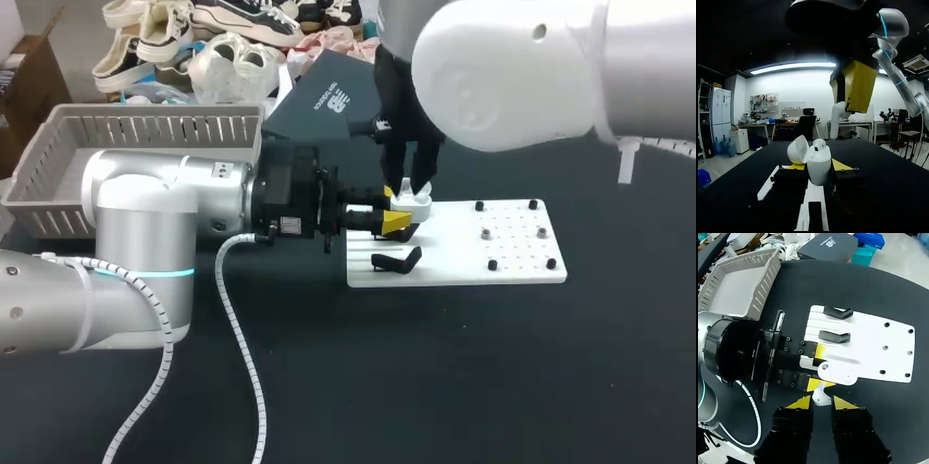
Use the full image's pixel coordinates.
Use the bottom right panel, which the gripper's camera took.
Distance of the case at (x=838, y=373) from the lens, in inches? Its depth is about 5.8in.
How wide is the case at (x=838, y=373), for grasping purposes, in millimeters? My estimate is 24mm.
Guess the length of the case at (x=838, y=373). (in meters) 0.050m end to end.
